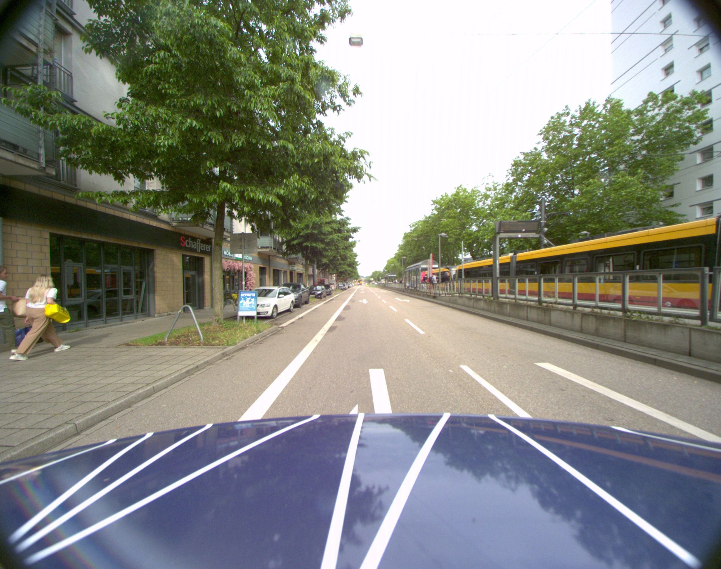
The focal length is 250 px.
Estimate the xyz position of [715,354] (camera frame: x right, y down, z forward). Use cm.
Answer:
(523, 99, 375)

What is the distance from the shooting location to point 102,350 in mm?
6252

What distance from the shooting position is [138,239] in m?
9.98

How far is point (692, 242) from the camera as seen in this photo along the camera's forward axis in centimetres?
862

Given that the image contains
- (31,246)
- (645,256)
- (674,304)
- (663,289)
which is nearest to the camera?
(663,289)

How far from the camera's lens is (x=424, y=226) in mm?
54663

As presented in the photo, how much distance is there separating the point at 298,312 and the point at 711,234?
1710 cm

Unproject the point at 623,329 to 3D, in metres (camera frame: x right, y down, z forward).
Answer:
(5.26, 0.84, 5.08)

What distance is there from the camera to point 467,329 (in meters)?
8.52

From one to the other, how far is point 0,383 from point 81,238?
18.8 feet

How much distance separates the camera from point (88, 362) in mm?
5340

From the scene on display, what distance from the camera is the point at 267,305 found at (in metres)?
11.4

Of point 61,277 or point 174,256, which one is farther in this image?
point 174,256

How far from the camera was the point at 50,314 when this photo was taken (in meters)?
5.18

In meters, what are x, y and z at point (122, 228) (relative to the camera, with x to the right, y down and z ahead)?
(-8.79, -2.16, 9.29)

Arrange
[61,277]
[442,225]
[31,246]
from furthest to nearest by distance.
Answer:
[442,225] → [61,277] → [31,246]

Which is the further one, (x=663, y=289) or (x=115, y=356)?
(x=115, y=356)

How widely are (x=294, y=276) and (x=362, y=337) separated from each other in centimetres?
2708

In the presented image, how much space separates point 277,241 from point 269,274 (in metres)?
3.54

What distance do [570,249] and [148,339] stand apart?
18977 millimetres

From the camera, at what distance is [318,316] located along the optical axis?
13159mm

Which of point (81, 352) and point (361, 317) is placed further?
point (361, 317)

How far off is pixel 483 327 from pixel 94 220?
13531mm
